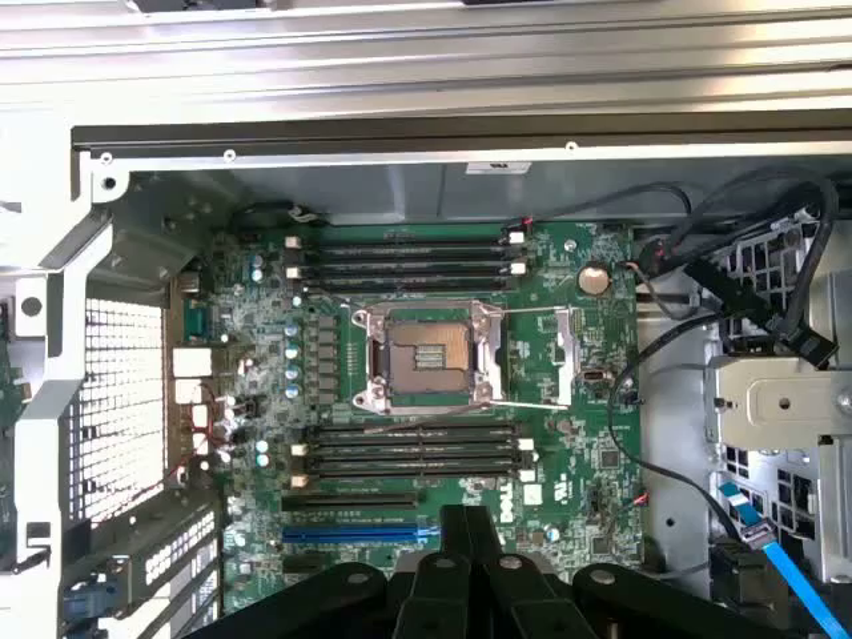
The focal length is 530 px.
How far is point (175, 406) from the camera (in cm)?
32.9
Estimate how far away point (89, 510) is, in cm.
23.3
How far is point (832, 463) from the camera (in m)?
0.27
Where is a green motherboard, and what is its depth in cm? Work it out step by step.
Pixel: (413, 369)
Opposite edges: (217, 423), (608, 386)
Apparent span = sqrt((608 - 217)^2 + (423 - 386)^2) = 393 px
Real span: about 26.7 cm
Depth = focal length * real span / apparent span = 530 * 26.7 / 393 = 36.0 cm
